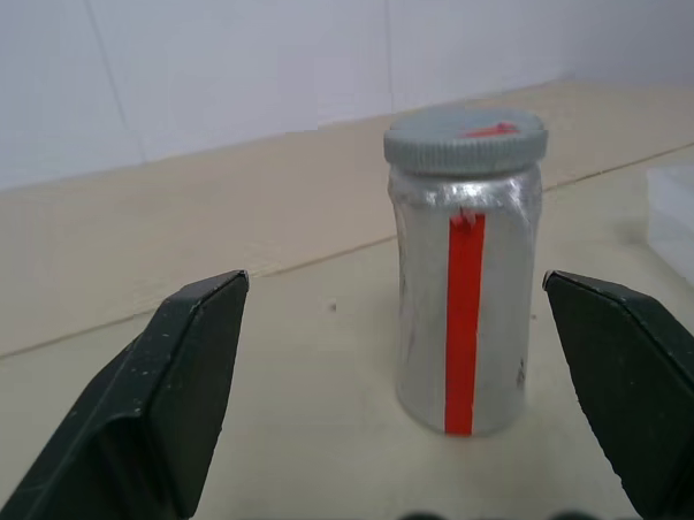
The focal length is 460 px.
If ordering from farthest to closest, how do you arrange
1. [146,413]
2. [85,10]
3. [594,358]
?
1. [85,10]
2. [594,358]
3. [146,413]

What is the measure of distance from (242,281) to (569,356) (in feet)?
0.23

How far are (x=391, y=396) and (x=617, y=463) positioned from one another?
0.414 ft

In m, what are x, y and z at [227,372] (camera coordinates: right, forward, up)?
(-0.022, 0.086, -0.021)

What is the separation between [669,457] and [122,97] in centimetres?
69.6

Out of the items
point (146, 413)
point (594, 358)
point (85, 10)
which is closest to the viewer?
point (146, 413)

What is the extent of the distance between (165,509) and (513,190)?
4.44 inches

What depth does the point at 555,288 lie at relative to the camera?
0.329 ft

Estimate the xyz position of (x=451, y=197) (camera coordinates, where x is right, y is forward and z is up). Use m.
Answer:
(0.030, 0.130, 0.018)

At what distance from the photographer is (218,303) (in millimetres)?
82

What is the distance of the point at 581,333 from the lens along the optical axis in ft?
0.29

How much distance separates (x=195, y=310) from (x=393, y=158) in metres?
0.09

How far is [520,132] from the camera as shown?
0.13m

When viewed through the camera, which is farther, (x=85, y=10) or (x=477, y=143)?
(x=85, y=10)

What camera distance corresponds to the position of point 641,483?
70mm

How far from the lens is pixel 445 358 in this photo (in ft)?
0.51

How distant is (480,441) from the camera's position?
0.566ft

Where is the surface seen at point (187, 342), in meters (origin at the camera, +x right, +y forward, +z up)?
(-0.024, 0.068, -0.012)

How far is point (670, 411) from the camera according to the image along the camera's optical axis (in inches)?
2.50

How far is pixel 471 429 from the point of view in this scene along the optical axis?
171 millimetres

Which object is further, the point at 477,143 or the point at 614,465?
the point at 477,143

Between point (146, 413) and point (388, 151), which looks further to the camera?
point (388, 151)
